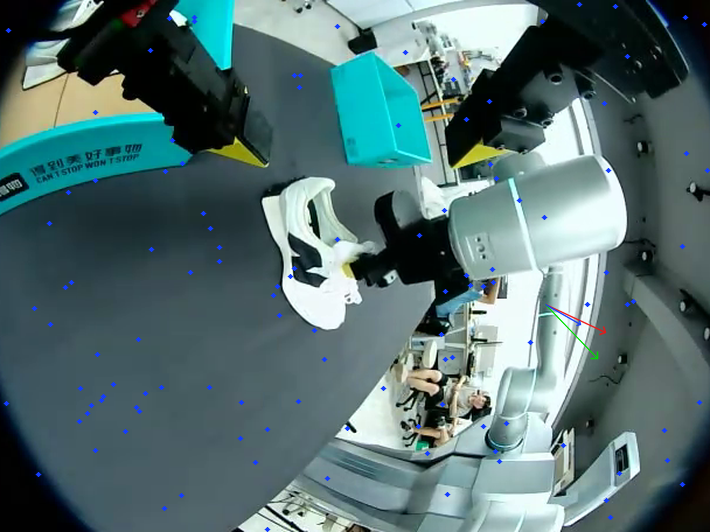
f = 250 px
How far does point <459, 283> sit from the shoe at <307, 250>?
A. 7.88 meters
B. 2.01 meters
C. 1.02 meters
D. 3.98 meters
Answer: B
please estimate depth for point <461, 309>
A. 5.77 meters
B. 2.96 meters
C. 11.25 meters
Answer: B
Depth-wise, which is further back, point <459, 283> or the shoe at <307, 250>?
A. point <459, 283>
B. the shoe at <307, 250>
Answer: A
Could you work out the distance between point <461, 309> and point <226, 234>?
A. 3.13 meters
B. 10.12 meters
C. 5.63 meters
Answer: A
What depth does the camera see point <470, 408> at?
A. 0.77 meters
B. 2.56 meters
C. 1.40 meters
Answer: B
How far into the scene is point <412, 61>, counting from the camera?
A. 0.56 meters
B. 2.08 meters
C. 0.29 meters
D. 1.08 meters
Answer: B
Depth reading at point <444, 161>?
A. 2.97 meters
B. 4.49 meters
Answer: A
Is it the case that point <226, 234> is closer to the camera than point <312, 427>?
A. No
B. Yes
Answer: B
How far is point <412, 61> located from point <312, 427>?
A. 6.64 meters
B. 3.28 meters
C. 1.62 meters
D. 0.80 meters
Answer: B
